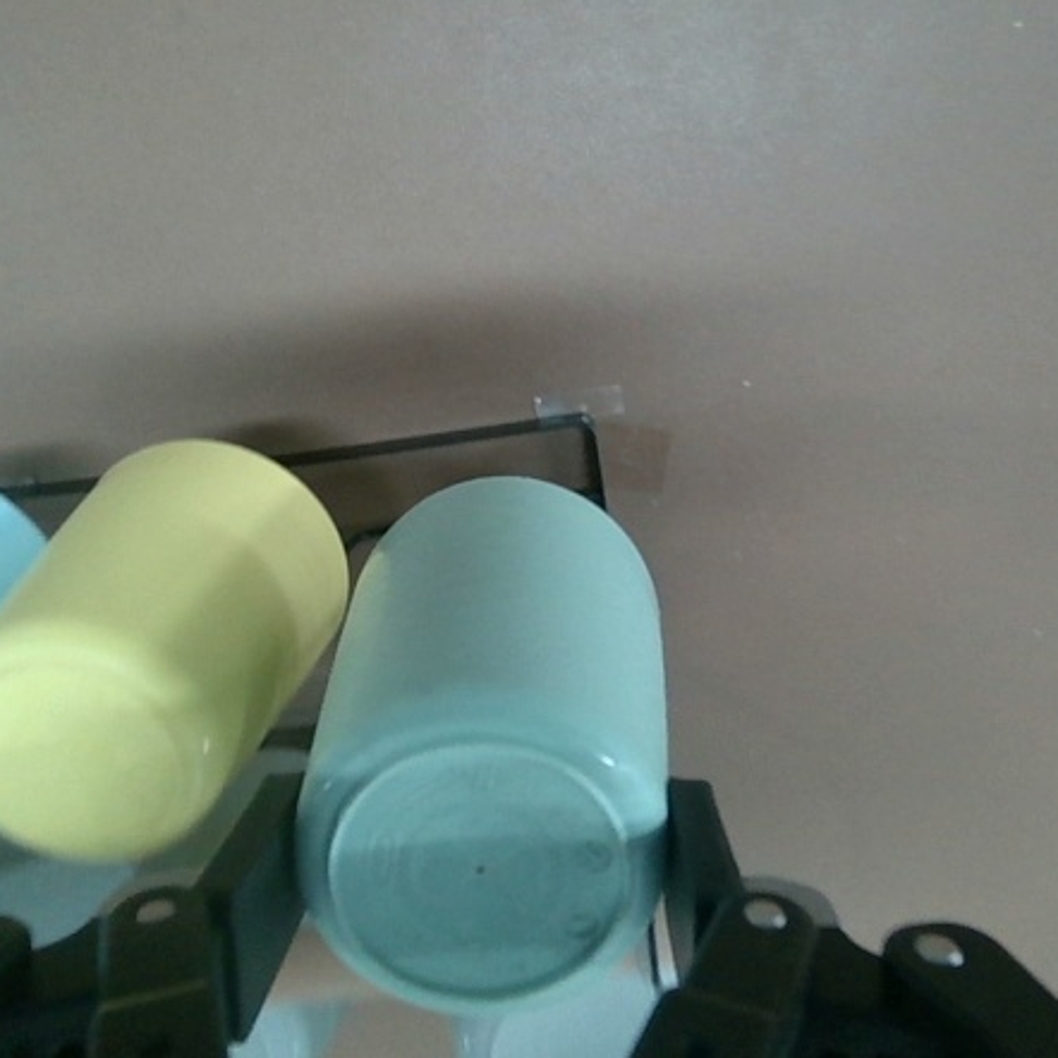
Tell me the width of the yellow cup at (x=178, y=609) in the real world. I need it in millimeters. 60 millimeters
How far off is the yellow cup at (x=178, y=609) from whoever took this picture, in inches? 7.6 inches
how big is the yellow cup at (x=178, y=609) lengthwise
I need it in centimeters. 10.1 centimeters
